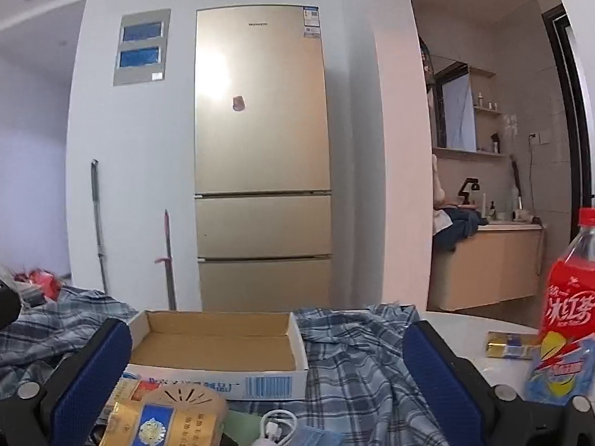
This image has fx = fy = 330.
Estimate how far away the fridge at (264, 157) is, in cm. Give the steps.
Physical span: about 51.4 cm
Opposite edges: (196, 159), (329, 157)
Span in the image = sqrt((329 - 196)^2 + (159 - 157)^2) = 133 px
Distance from the camera = focal length * physical span / span in the image = 330 * 51.4 / 133 = 127.5 cm
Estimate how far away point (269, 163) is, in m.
1.214
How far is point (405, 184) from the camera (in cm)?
130.3
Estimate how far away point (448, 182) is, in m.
1.717
